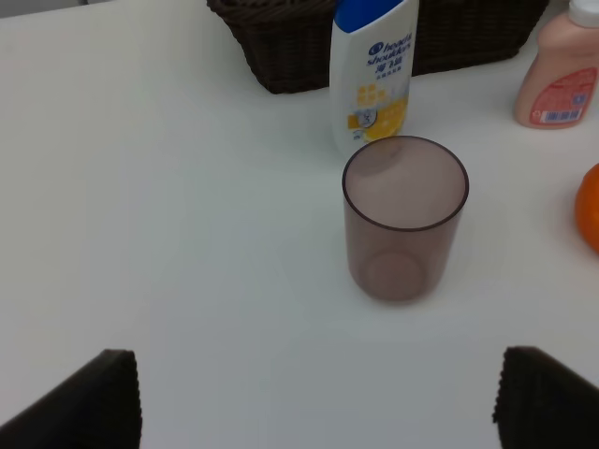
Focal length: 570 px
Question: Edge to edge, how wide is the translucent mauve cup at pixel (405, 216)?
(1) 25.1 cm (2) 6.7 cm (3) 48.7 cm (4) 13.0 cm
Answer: 2

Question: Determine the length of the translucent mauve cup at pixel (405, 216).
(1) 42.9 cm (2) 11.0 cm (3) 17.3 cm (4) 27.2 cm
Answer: 2

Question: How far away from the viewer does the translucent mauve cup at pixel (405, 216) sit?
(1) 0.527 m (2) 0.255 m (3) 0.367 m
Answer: 3

